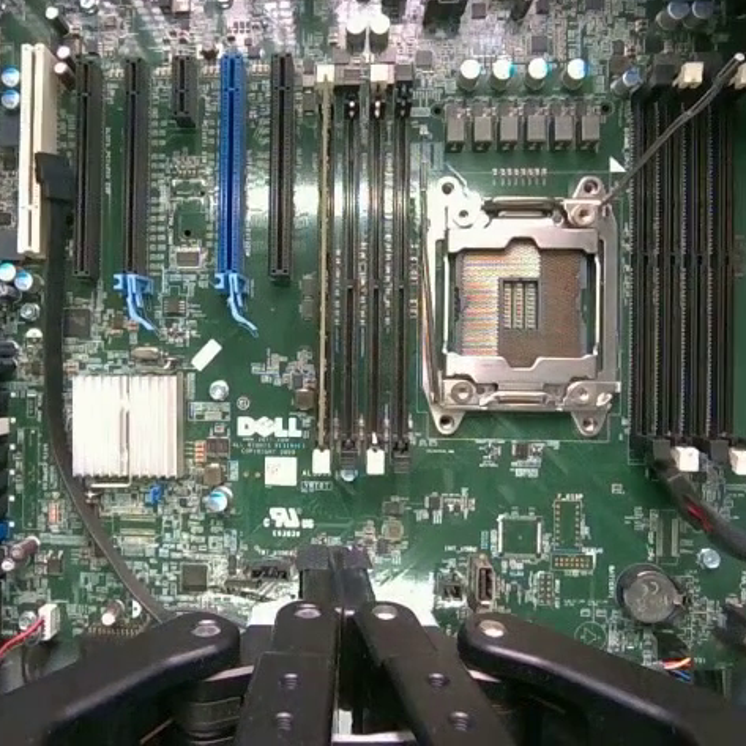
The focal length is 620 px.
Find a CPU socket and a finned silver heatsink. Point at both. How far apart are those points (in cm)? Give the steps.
CPU socket: at (518, 327), depth ~ 24.6 cm
Finned silver heatsink: at (125, 415), depth ~ 25.4 cm
Difference in the image plane ~ 16.2 cm
Depth difference = 25.4 - 24.6 = 0.8 cm
Straight-line distance = sqrt(difference in the image plane**2 + depth difference**2) = sqrt(16.2**2 + 0.8**2) = 16.2 cm
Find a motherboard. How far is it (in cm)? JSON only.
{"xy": [382, 319], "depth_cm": 25.0}
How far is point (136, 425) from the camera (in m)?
0.253
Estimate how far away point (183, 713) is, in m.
0.094
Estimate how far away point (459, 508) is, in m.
0.249
